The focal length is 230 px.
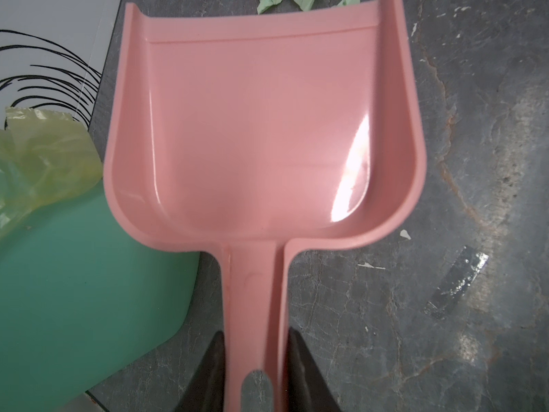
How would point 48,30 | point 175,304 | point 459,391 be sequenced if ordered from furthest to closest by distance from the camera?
point 48,30
point 175,304
point 459,391

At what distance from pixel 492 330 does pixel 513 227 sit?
86 mm

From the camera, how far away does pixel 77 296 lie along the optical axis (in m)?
0.154

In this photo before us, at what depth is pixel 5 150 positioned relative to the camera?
0.136m

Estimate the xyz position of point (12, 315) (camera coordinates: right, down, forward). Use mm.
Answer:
(-149, 58, 118)

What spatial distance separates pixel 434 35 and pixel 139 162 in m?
0.310

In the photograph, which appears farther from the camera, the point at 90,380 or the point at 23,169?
the point at 90,380

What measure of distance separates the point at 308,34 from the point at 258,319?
140 millimetres

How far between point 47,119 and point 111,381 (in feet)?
1.242

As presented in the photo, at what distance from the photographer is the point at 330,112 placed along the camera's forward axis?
128mm

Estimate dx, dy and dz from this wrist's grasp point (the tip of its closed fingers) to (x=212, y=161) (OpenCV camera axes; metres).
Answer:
(-0.027, -0.076, 0.035)

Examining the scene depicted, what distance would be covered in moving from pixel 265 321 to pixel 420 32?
1.042 feet

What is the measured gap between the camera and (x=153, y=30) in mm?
130

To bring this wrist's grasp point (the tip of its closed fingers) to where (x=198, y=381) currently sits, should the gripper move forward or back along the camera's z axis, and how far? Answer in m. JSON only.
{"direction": "back", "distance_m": 0.028}

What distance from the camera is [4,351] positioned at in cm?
11.9

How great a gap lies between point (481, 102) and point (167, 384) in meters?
0.486

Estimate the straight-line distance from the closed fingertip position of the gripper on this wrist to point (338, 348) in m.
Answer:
0.196

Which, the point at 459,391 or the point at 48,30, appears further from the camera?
the point at 48,30

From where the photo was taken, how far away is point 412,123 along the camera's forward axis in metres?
0.101

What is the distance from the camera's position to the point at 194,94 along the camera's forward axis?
0.428 feet

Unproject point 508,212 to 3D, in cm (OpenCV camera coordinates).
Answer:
(20.6, 0.6, 21.9)

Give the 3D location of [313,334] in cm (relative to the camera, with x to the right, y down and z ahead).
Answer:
(4.3, 13.5, 25.9)

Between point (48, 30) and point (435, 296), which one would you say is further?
point (48, 30)

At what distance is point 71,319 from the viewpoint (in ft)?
0.504

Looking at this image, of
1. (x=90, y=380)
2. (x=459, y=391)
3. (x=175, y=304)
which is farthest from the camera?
(x=175, y=304)

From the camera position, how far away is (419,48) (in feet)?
0.848

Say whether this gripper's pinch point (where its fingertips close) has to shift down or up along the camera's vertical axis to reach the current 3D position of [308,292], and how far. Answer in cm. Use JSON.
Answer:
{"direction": "down", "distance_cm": 4.1}
